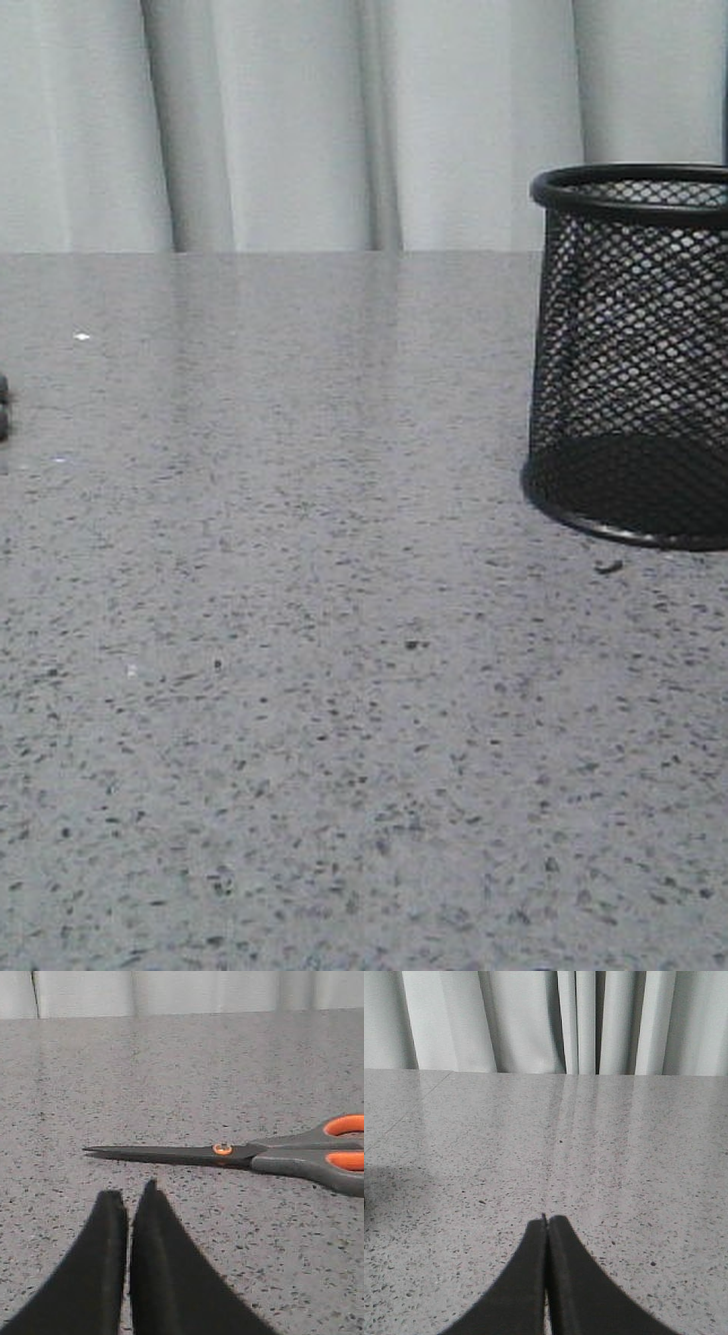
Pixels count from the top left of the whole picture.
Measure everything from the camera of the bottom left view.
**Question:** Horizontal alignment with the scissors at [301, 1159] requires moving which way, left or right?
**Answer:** Right

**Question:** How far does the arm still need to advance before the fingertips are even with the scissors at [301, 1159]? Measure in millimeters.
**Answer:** Roughly 169 millimeters

